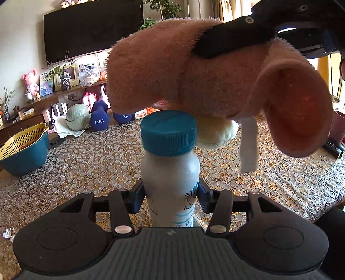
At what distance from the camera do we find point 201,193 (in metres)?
0.115

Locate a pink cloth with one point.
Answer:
[194,71]

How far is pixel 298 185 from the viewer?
223mm

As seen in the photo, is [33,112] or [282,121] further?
[33,112]

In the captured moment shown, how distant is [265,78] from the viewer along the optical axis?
6.7cm

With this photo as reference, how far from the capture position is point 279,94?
0.067 metres

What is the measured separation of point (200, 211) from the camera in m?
0.216

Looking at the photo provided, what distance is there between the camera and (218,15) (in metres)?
1.214

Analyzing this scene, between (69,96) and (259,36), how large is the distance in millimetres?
1944

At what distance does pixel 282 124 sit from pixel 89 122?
473 mm

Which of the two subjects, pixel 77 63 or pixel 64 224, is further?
pixel 77 63

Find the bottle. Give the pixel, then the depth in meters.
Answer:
[170, 172], 0.098 meters

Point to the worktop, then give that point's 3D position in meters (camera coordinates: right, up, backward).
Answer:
[86, 163], at (-0.186, -0.044, -0.320)

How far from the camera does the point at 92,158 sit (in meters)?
0.334

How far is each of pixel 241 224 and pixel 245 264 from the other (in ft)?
0.596

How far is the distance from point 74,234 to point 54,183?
299mm

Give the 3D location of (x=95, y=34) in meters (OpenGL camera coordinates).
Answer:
(-0.810, 1.188, -1.311)

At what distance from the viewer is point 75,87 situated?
1.412 metres

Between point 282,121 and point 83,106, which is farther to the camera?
point 83,106

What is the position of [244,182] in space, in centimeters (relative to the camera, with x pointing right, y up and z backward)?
(12.8, -6.7, -25.3)
